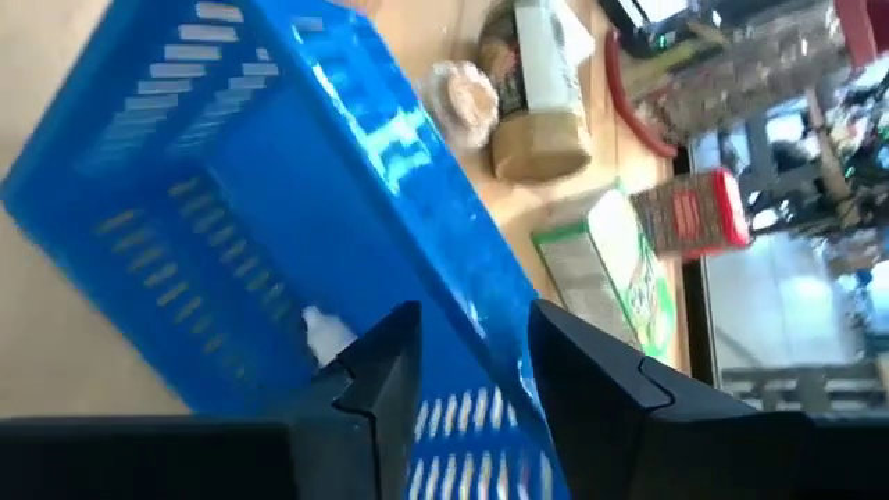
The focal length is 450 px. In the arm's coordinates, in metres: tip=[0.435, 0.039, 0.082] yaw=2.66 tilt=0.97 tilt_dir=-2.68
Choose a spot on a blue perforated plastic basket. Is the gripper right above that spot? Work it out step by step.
Blue perforated plastic basket: pixel (236, 186)
Spot straight below the gripper: (314, 360)
Gap right in the image ~ -0.043 m
Gap up in the image ~ 0.056 m
Image right, in the arm's axes = (cos(yaw), sin(yaw)) = (cos(2.66), sin(2.66)) = (-0.886, 0.463)
Image up, in the arm's axes = (-sin(yaw), cos(yaw)) = (-0.463, -0.886)
Move = gap right * image right + gap up * image up = -0.043 * (-0.886, 0.463) + 0.056 * (-0.463, -0.886) = (0.012, -0.070) m
New position = tip + move = (0.435, 0.039) + (0.012, -0.070) = (0.447, -0.031) m
Distance to move = sqrt(0.012**2 + (-0.070)**2) = 0.071 m
Lined up (within 0.02 m)? 0.071 >= 0.02, so no
